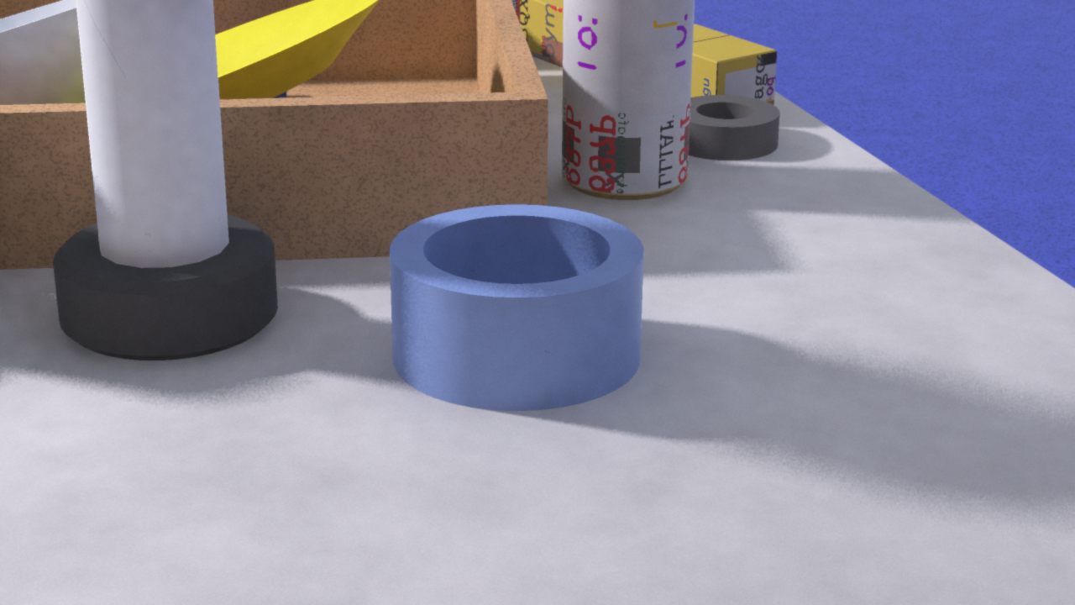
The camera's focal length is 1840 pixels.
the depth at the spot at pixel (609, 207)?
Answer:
Somewhere near 0.930 meters.
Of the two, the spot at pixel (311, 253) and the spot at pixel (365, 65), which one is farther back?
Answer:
Probably the spot at pixel (365, 65).
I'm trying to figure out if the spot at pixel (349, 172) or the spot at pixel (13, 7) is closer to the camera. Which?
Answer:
The nearer one is the spot at pixel (349, 172).
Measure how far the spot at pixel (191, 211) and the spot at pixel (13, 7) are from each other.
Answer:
approx 0.398 meters
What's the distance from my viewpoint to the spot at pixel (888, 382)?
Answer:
0.742 meters from the camera.
